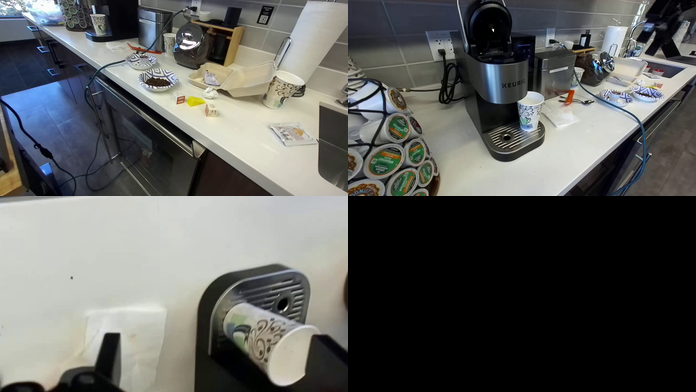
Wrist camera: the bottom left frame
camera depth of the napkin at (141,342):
51.7 cm
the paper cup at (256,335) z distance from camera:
46.5 cm
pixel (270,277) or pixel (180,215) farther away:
pixel (270,277)
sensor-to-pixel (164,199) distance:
45.8 cm
